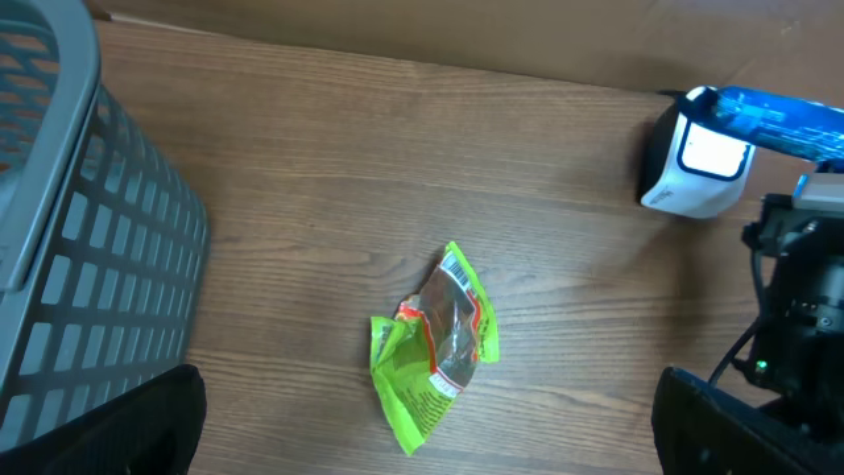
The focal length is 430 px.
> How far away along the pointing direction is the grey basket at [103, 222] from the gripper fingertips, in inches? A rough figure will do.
It's 7 inches.
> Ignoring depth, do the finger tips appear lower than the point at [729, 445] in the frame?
No.
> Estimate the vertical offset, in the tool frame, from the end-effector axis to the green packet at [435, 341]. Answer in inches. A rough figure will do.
Move 8 inches down.
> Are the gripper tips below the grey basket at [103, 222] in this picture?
Yes.
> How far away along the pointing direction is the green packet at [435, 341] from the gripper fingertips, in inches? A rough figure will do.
It's 10 inches.
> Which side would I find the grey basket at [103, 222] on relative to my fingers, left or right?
Looks like left.
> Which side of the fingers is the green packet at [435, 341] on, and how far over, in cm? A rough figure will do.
1 centimeter right, roughly.
